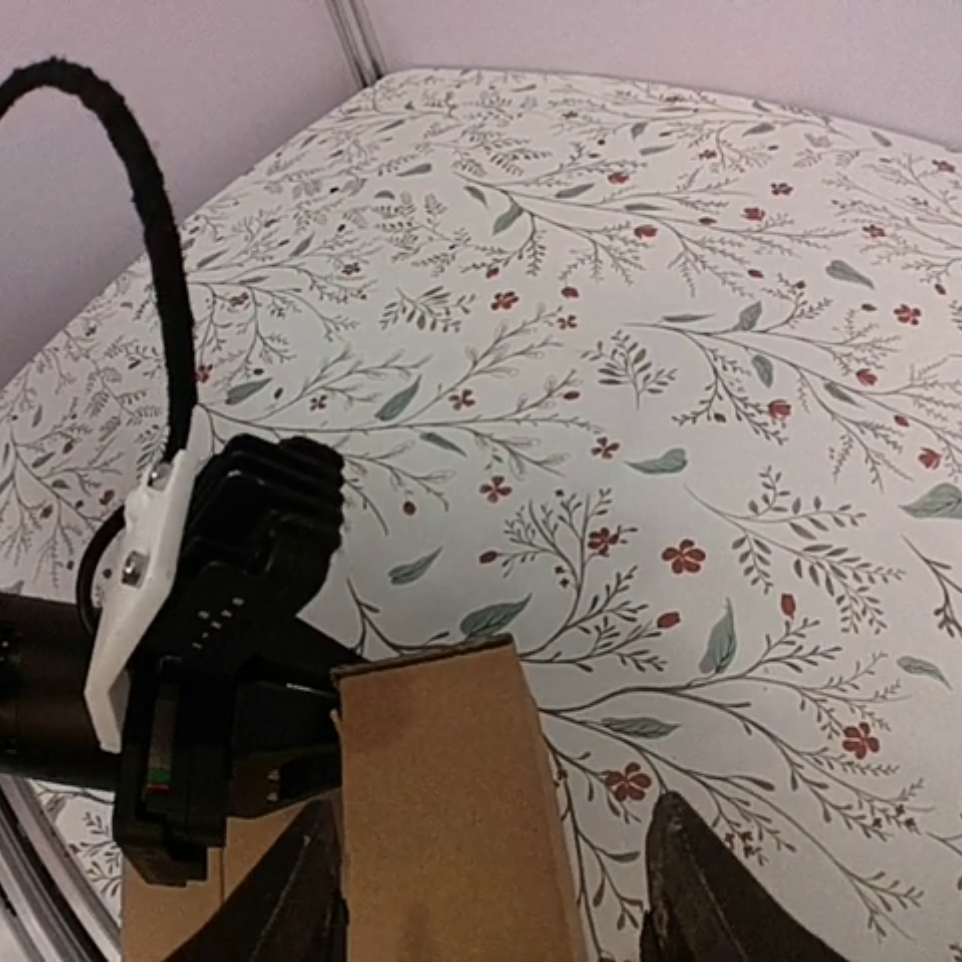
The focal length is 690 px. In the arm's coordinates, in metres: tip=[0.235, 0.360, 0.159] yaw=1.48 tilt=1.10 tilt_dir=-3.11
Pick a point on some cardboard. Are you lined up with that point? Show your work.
Cardboard: pixel (455, 862)
Going straight down, the gripper lands at: (547, 858)
Gap right in the image ~ -0.020 m
Gap up in the image ~ 0.000 m
Image right, in the arm's axes = (cos(yaw), sin(yaw)) = (cos(1.48), sin(1.48)) = (0.091, 0.996)
Image up, in the arm's axes = (-sin(yaw), cos(yaw)) = (-0.996, 0.091)
Move = gap right * image right + gap up * image up = -0.020 * (0.091, 0.996) + 0.000 * (-0.996, 0.091) = (-0.002, -0.020) m
New position = tip + move = (0.235, 0.360) + (-0.002, -0.020) = (0.233, 0.340) m
Distance to move = sqrt((-0.002)**2 + (-0.020)**2) = 0.02010 m
Lined up (within 0.02 m)? 0.02010 >= 0.02, so no
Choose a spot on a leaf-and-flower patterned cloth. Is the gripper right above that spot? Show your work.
Leaf-and-flower patterned cloth: pixel (714, 395)
Going straight down, the gripper lands at: (547, 858)
Gap right in the image ~ 0.081 m
Gap up in the image ~ 0.211 m
Image right, in the arm's axes = (cos(yaw), sin(yaw)) = (cos(1.48), sin(1.48)) = (0.091, 0.996)
Image up, in the arm's axes = (-sin(yaw), cos(yaw)) = (-0.996, 0.091)
Move = gap right * image right + gap up * image up = 0.081 * (0.091, 0.996) + 0.211 * (-0.996, 0.091) = (-0.203, 0.100) m
New position = tip + move = (0.235, 0.360) + (-0.203, 0.100) = (0.032, 0.460) m
Distance to move = sqrt((-0.203)**2 + 0.100**2) = 0.226 m
Lined up (within 0.02 m)? 0.226 >= 0.02, so no
